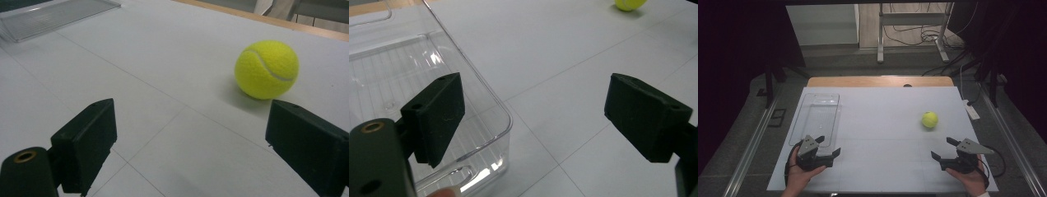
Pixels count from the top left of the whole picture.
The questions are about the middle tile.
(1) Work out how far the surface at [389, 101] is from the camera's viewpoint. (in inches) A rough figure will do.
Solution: Approximately 8 inches.
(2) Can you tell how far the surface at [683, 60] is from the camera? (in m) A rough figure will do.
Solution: Roughly 0.29 meters.
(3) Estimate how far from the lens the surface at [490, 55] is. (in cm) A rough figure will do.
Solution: 26 centimeters.
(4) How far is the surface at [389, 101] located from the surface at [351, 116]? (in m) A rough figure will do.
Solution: My estimate is 0.03 meters.
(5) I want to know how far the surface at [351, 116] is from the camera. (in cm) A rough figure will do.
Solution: The surface at [351, 116] sits about 18 centimeters away.
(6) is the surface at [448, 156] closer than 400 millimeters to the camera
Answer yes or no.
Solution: yes
